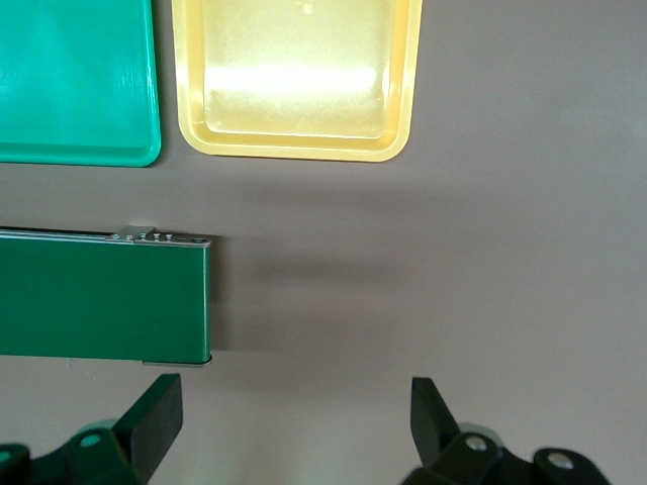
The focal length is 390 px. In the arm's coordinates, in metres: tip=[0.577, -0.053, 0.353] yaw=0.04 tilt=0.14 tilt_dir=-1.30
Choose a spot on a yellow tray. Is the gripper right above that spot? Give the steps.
Yellow tray: at (284, 78)
Where the gripper would land: (305, 222)
Offset right in the picture ≈ -0.021 m
Offset up in the picture ≈ 0.174 m
Picture right, in the arm's axes = (cos(yaw), sin(yaw)) = (cos(0.04), sin(0.04)) = (0.999, 0.040)
Picture up, in the arm's axes = (-sin(yaw), cos(yaw)) = (-0.040, 0.999)
Move = offset right * picture right + offset up * picture up = -0.021 * (0.999, 0.040) + 0.174 * (-0.040, 0.999) = (-0.028, 0.173) m
Goal = tip + move = (0.577, -0.053) + (-0.028, 0.173) = (0.549, 0.120) m
Distance to move = sqrt((-0.028)^2 + 0.173^2) = 0.175 m
Lined up (within 0.02 m)? 0.175 >= 0.02, so no
